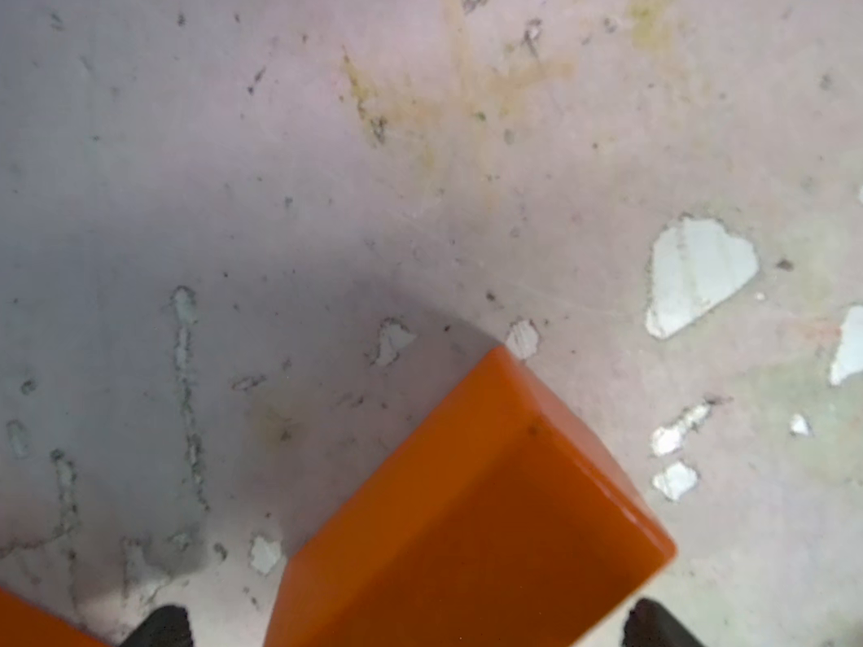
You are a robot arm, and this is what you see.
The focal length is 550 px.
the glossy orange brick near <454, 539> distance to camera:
0.075m
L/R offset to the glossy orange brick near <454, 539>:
0.006m to the right
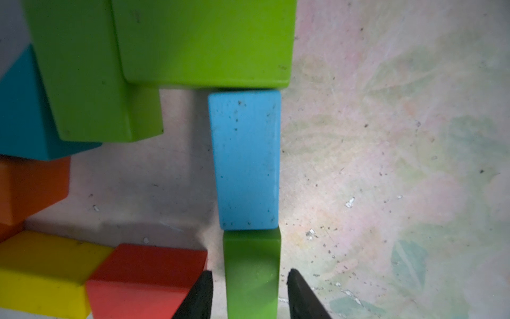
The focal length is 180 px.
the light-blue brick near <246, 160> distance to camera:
0.073m
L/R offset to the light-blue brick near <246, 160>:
0.002m to the left
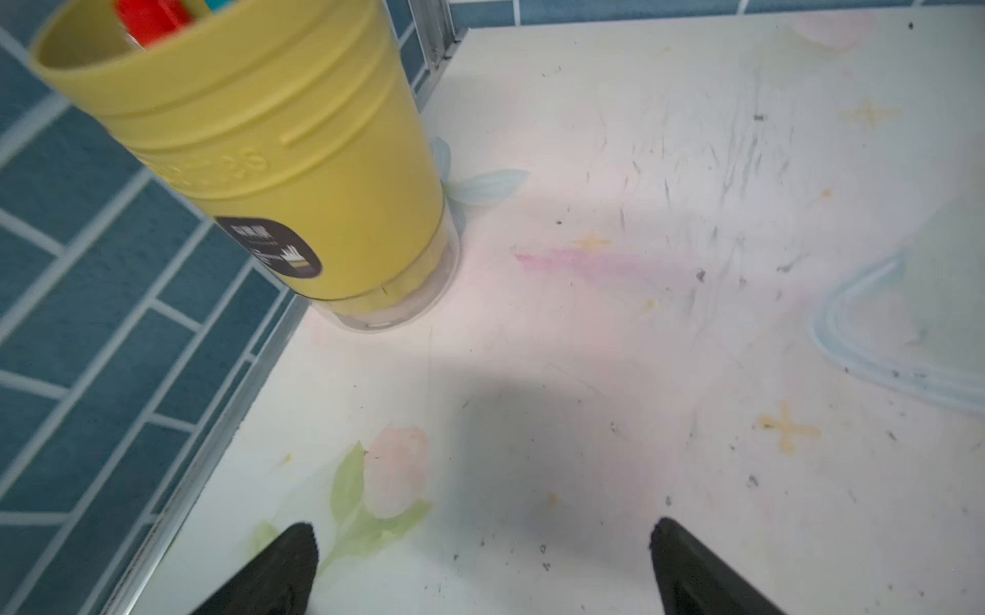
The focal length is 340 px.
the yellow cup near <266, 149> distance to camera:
0.121m
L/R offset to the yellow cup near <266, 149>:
0.076m to the left
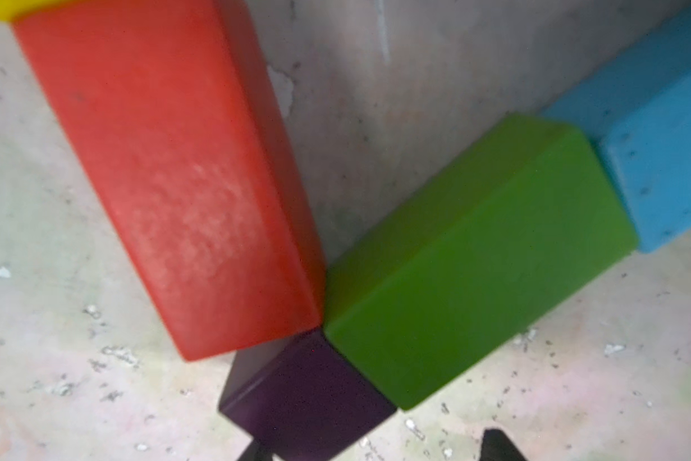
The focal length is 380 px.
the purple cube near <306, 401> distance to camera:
0.085m
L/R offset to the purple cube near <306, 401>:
0.014m to the left
